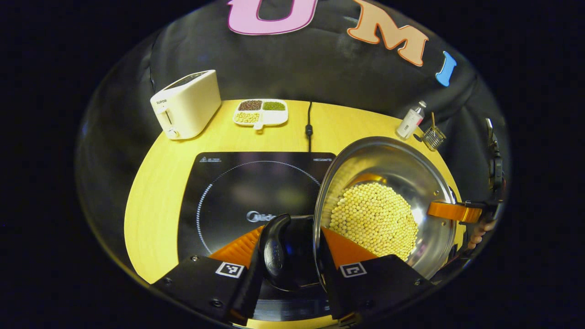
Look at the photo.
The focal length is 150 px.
1. Which is more close to camera, the spot at (386, 131) or the pot seen at (389, 182)?
the pot seen at (389, 182)
2. Which is more close to camera, the cooktop seen at (242, 182) or the spot at (396, 92)?
the cooktop seen at (242, 182)
3. Which is more close to camera, the spot at (320, 80) or the spot at (274, 210)?
the spot at (274, 210)
4. Which is more close to camera, the spot at (252, 190) or the spot at (300, 153)?
the spot at (252, 190)
5. Camera-to-spot at (397, 216) range? No need to be exact.
about 183 millimeters
